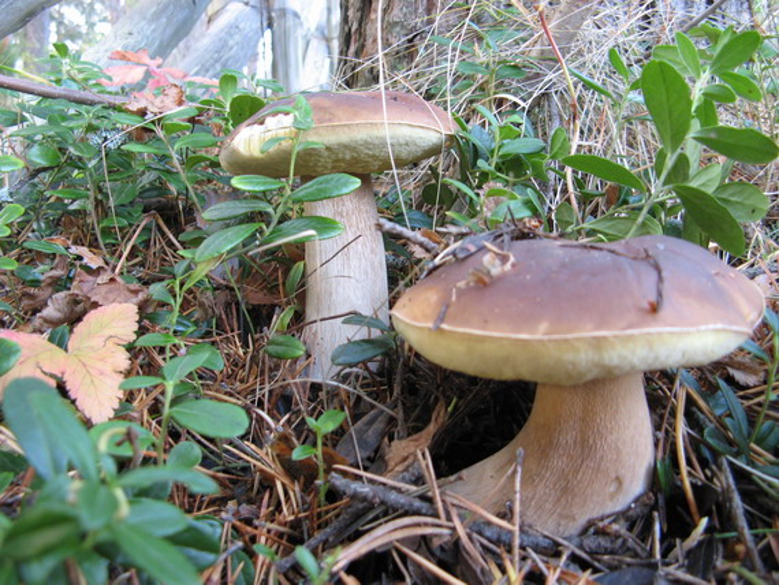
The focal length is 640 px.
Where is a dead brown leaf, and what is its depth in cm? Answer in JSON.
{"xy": [413, 444], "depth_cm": 21.3}
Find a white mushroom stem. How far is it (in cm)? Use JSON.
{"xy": [571, 455], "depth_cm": 19.1}
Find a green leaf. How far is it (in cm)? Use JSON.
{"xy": [167, 477], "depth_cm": 12.6}
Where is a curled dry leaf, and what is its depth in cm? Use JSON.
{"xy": [108, 289], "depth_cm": 26.9}
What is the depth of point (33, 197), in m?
0.32
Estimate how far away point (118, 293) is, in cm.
26.8
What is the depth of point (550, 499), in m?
0.19
